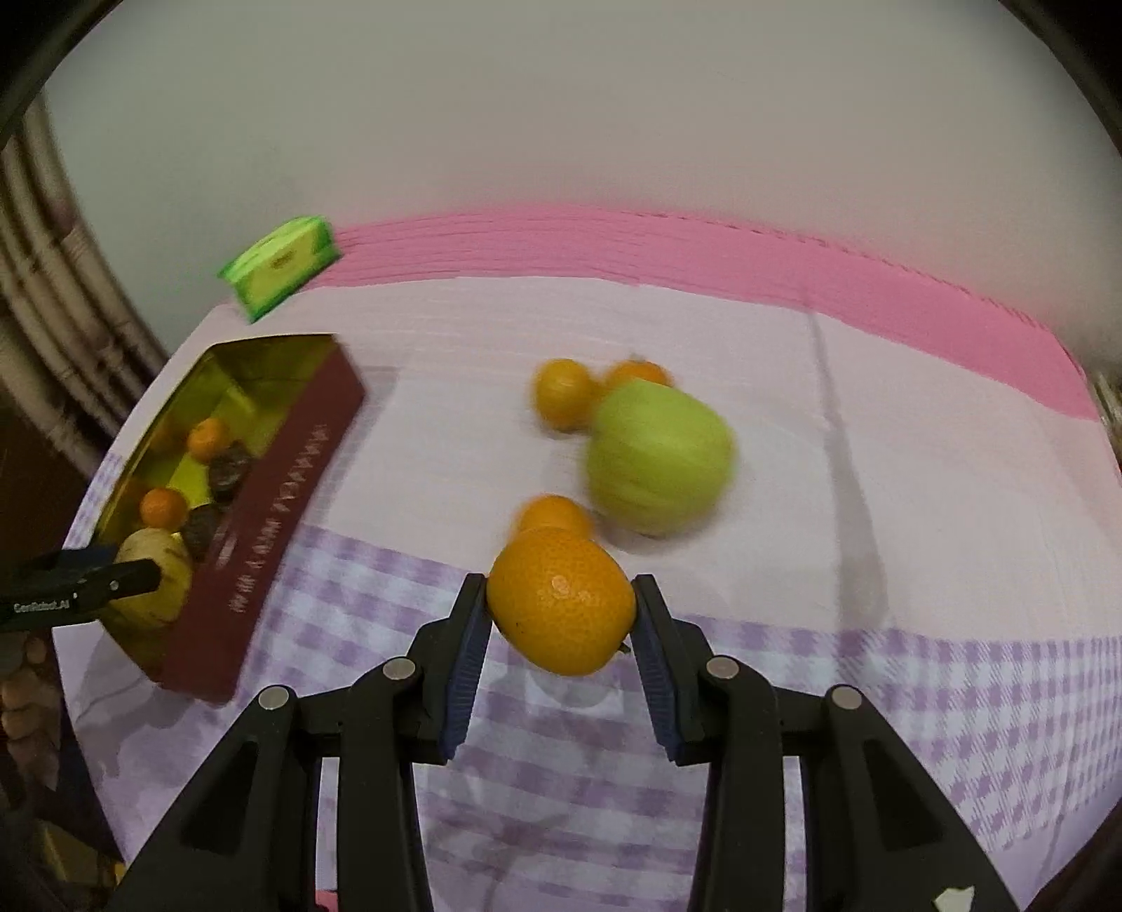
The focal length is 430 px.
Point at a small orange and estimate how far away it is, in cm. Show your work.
Pixel: (566, 391)
Opposite edges: (550, 427), (576, 362)
Apparent span = √((576 - 550)² + (427 - 362)²) = 70 px
Physical span ≈ 3.7 cm
Distance from the camera = focal length × physical span / apparent span = 430 × 3.7 / 70 = 22.7 cm
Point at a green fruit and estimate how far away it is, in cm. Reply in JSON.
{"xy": [660, 460], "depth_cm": 15.4}
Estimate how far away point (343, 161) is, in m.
0.368
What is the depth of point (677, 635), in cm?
8.6
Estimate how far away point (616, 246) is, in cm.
34.5
